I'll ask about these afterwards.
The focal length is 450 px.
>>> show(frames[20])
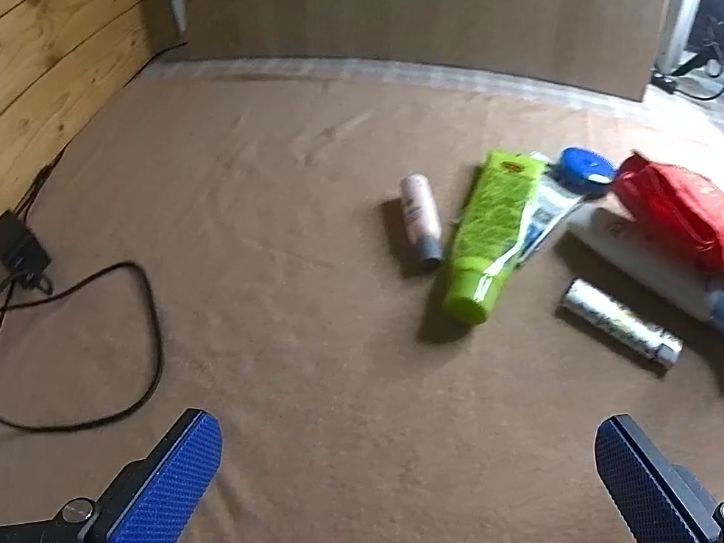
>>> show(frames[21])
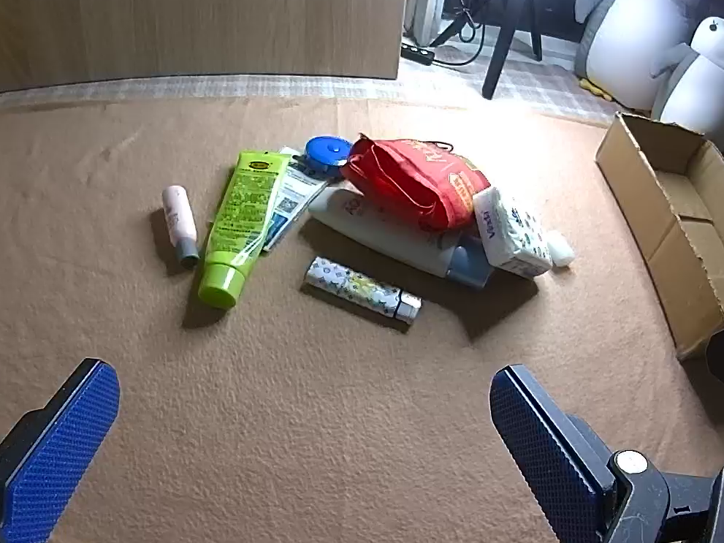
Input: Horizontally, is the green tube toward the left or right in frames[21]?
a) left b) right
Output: a)
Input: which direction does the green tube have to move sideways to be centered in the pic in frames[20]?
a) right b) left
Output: b)
